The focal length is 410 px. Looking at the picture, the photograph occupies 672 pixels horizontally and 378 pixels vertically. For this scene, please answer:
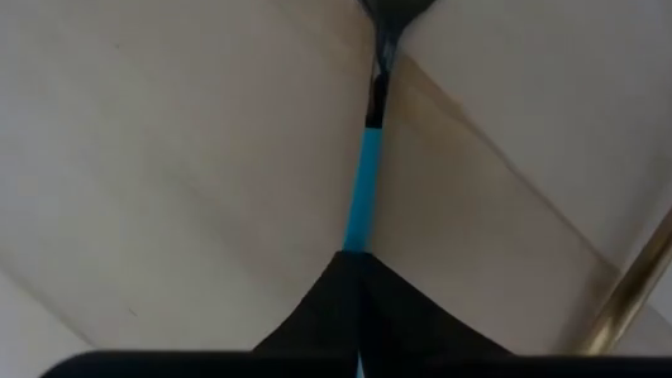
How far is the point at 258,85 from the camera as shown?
10.7 cm

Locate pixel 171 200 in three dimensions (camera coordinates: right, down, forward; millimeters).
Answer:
(-49, 3, 120)

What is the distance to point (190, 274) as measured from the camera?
126mm

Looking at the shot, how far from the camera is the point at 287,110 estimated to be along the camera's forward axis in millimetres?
108

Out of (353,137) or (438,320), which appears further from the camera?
(353,137)

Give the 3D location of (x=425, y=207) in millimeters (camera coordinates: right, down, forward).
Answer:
(24, 5, 110)

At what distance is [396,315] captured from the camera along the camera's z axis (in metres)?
0.070

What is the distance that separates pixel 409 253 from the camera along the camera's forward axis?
0.114 meters

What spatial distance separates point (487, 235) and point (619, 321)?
0.043 meters

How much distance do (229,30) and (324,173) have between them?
4.4 centimetres

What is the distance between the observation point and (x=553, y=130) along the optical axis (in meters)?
0.101

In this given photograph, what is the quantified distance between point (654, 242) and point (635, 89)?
0.127ft

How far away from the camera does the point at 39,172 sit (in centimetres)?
12.3

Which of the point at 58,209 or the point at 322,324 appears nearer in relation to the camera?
the point at 322,324

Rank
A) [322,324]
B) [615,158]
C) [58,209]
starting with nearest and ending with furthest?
1. [322,324]
2. [615,158]
3. [58,209]

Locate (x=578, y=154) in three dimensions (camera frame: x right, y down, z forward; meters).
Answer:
(0.059, -0.008, 0.101)

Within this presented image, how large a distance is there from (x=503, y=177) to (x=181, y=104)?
87mm

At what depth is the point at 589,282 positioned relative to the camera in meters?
0.110

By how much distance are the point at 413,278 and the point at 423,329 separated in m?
0.052

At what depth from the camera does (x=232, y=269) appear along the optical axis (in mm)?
123

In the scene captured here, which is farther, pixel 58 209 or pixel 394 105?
pixel 58 209

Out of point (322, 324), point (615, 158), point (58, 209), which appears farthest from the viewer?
point (58, 209)

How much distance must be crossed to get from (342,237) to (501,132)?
0.050 m
